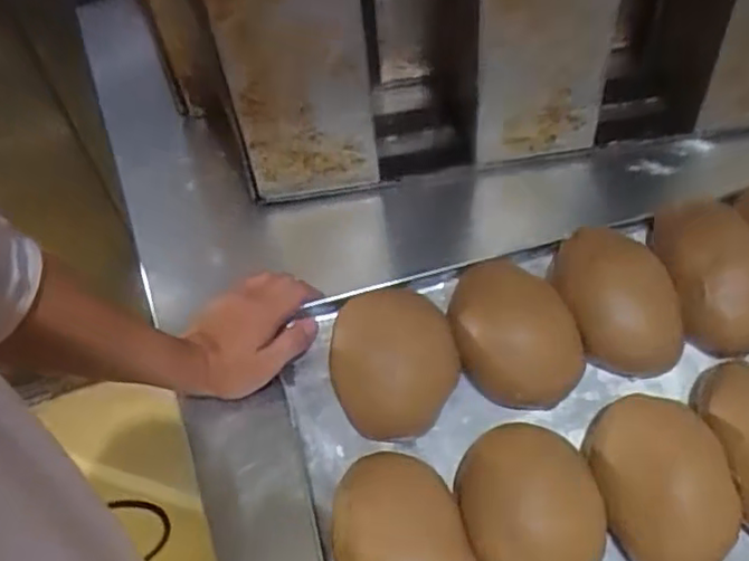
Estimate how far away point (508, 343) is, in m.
0.579
